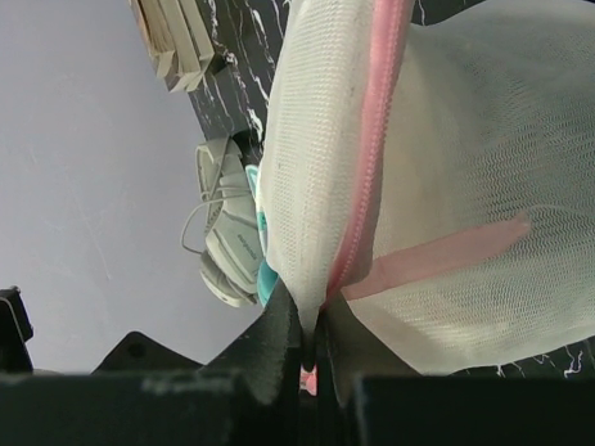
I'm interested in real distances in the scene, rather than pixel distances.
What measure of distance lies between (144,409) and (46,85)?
0.85 m

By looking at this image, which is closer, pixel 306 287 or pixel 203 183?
pixel 306 287

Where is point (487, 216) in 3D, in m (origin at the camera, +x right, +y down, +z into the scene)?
(0.056, -0.002, 0.147)

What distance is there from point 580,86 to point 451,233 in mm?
67

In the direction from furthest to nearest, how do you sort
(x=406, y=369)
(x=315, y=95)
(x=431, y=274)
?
(x=431, y=274) > (x=315, y=95) > (x=406, y=369)

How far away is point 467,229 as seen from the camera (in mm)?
146

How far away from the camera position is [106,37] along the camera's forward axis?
80.2cm

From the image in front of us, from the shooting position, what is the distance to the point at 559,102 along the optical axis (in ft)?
0.51

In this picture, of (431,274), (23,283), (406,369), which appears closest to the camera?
(406,369)

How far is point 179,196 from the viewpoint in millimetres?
820

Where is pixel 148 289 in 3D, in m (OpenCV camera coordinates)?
(-0.232, 0.104, 0.792)

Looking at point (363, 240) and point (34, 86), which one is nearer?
point (363, 240)

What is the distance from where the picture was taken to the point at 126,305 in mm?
780

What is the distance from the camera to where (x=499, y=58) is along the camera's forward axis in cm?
16.2

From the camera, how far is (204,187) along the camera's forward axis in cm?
74.9

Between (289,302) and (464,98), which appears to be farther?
(464,98)

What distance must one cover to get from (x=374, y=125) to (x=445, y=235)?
0.197 feet

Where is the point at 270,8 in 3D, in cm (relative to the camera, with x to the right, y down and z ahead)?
(-2.5, -19.7, 46.2)

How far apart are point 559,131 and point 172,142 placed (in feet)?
2.41

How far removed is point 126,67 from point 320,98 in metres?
0.79

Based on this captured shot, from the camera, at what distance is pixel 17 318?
19.9 centimetres

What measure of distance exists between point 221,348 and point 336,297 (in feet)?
2.43

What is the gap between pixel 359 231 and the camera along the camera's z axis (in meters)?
0.10
